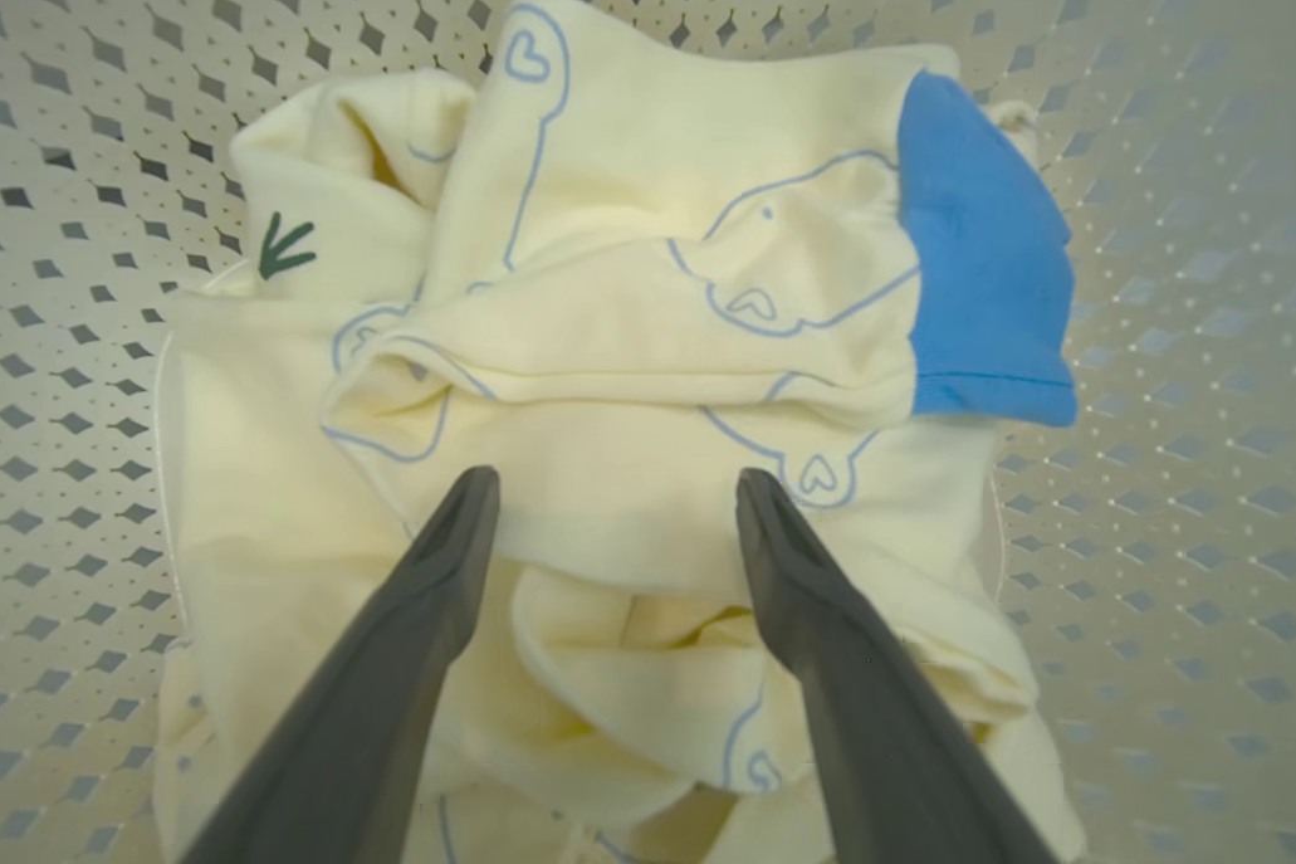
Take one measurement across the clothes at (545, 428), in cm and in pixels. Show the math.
Physical span: about 19.7 cm
Endpoints: (157, 428), (996, 428)
Span in the image = 996 - 157 = 839 px
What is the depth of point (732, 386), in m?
0.110
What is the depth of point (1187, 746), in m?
0.119
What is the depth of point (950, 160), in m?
0.129
